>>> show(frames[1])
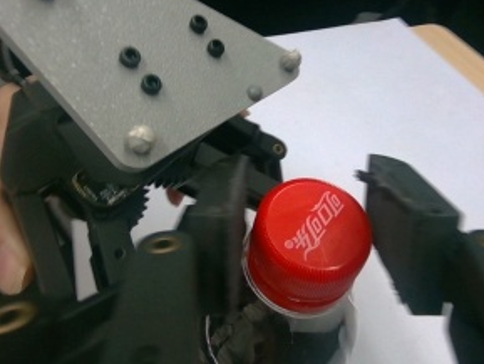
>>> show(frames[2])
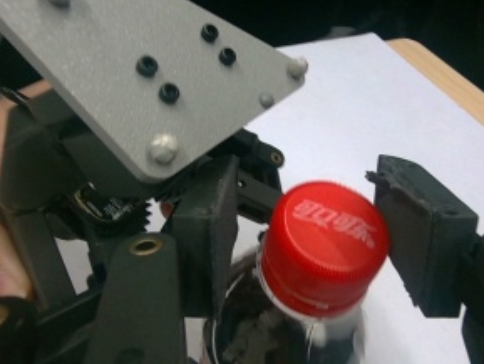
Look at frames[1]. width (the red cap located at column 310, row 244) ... 0.026 metres
